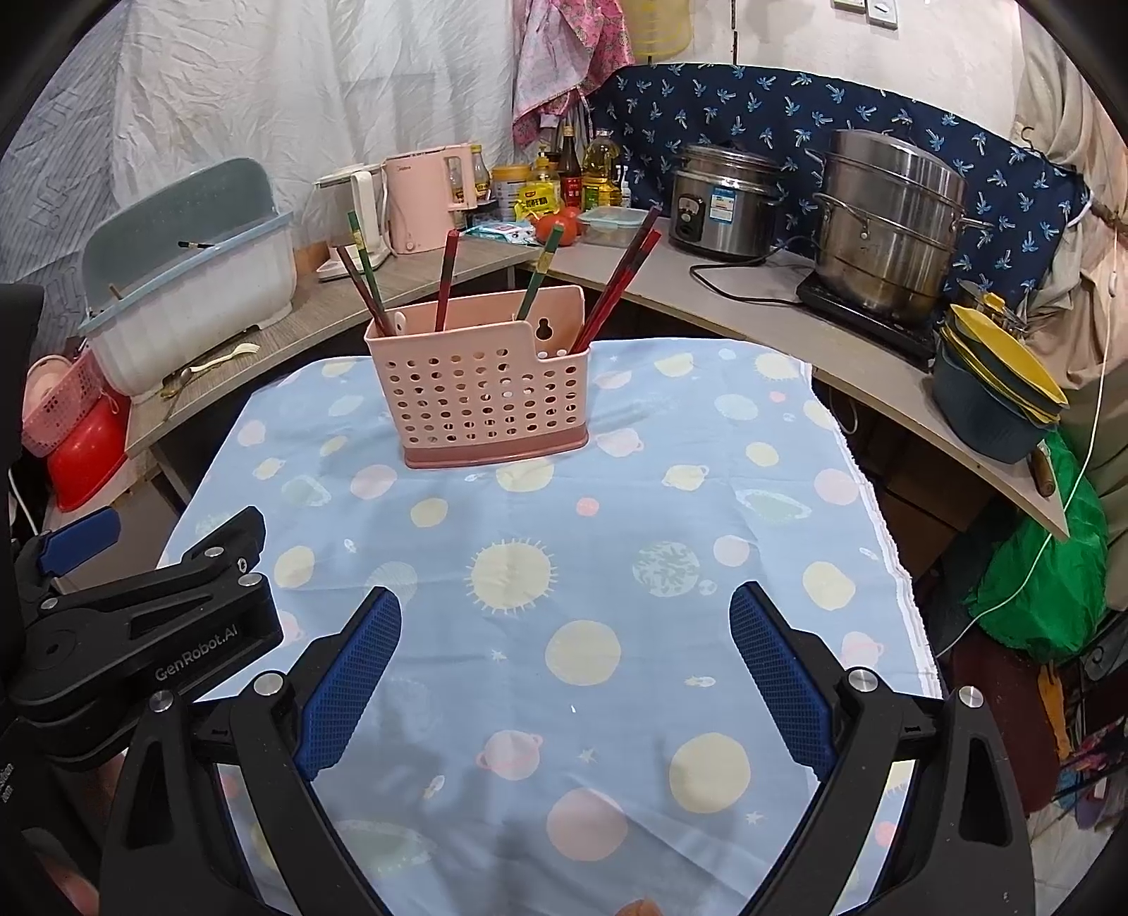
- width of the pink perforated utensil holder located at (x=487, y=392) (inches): 7
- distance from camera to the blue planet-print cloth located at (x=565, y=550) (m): 0.35
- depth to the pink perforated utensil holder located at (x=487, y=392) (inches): 15
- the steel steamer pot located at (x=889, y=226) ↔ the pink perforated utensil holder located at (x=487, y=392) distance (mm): 670
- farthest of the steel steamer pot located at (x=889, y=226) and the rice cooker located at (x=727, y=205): rice cooker
